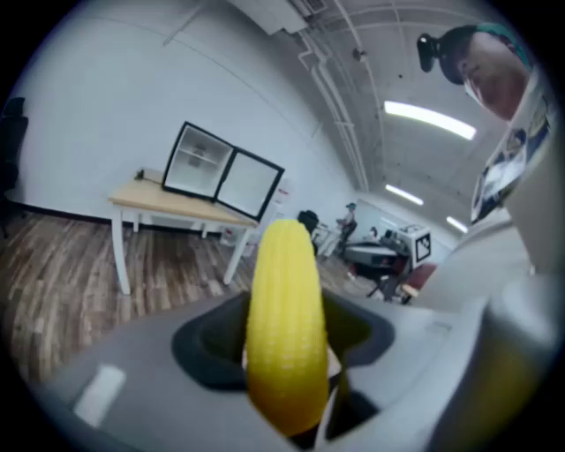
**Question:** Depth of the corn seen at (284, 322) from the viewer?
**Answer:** 0.07 m

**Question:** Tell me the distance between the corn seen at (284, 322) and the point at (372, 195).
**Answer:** 5.73 m

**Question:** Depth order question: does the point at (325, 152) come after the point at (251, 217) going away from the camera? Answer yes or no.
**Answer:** yes

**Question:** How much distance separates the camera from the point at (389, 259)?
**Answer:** 0.21 m

